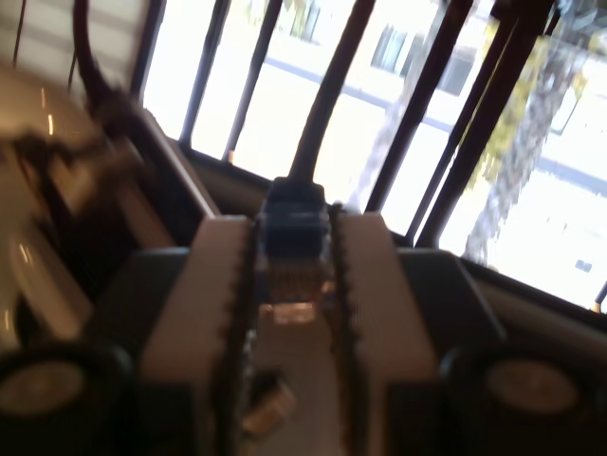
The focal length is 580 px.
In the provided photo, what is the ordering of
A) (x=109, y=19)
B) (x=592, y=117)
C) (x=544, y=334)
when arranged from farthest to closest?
(x=109, y=19) > (x=592, y=117) > (x=544, y=334)

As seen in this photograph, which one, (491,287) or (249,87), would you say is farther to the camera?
(249,87)

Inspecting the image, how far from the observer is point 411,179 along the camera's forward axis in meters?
2.443

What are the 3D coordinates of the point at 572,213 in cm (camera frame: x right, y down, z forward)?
(110.9, -7.6, 238.3)

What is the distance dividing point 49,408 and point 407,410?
1.57 inches

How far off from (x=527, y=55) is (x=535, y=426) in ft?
8.073

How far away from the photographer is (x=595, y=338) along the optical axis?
2.123m

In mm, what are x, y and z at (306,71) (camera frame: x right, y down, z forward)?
(26, -742, 2686)

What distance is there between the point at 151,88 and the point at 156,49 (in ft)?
0.586

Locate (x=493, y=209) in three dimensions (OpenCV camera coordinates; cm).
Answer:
(80.0, -9.3, 241.3)

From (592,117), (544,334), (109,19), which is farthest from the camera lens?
(109,19)

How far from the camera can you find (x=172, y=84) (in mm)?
2725

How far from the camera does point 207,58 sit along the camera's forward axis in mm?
2684

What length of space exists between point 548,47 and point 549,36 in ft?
0.304

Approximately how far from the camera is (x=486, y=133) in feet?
7.786

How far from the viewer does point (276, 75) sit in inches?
106.45

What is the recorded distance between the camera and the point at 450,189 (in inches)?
95.65

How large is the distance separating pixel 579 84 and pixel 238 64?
4.818 ft

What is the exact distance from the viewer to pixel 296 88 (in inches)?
106.37

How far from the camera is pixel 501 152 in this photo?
241.1 centimetres

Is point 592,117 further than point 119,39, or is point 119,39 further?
point 119,39

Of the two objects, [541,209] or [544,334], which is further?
[541,209]

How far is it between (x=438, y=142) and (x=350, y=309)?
2.430 metres
